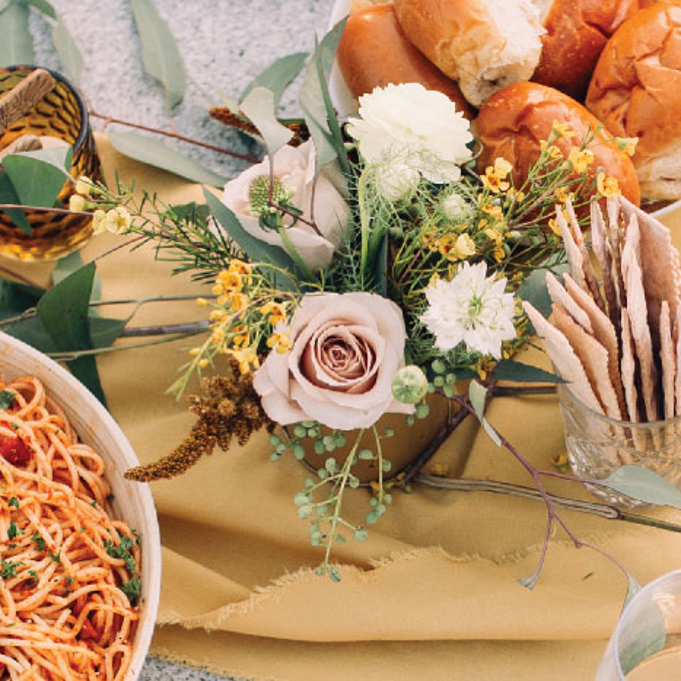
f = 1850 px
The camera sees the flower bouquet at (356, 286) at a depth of 759 millimeters.
